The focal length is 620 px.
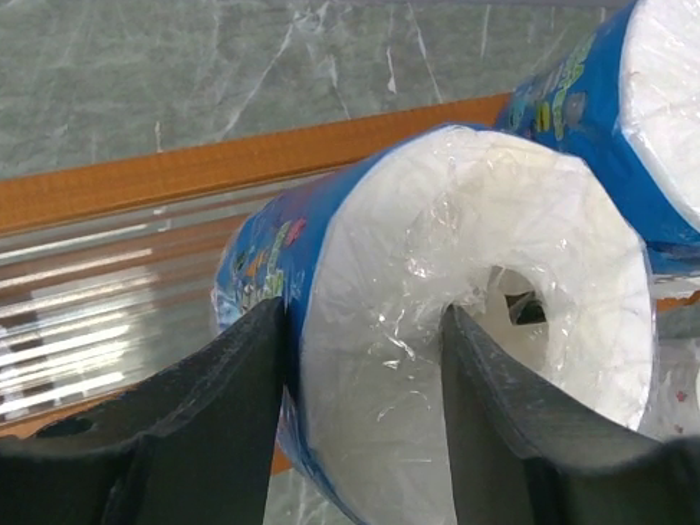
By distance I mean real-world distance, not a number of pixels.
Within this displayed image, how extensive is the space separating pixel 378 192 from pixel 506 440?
0.079 m

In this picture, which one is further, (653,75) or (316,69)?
(316,69)

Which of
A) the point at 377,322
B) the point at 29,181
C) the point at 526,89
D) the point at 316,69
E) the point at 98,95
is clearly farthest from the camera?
the point at 316,69

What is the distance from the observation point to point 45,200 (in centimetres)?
23.6

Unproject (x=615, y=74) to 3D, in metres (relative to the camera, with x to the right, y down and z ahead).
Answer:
(0.085, -0.060, 0.191)

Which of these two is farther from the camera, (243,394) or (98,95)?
(98,95)

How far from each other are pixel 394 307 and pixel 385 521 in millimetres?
48

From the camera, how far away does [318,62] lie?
0.588 m

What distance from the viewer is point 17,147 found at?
1.677 ft

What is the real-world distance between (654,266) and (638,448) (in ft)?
0.592

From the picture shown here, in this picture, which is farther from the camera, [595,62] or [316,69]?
[316,69]

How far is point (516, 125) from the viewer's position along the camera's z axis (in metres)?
0.259

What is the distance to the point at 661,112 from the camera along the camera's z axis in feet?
0.612

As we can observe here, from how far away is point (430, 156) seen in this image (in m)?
0.146

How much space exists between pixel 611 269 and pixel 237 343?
0.099 meters

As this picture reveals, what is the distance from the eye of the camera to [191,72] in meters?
0.555

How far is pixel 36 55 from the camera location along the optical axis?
1.721 ft

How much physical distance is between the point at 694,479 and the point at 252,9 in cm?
60.8

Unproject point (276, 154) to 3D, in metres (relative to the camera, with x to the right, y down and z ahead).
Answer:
(-0.030, -0.045, 0.260)

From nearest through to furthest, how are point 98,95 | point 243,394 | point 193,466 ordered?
1. point 193,466
2. point 243,394
3. point 98,95

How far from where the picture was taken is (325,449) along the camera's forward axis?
137mm

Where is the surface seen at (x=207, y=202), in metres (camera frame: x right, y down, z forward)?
(-0.058, -0.025, 0.261)

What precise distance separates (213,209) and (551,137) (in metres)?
0.141
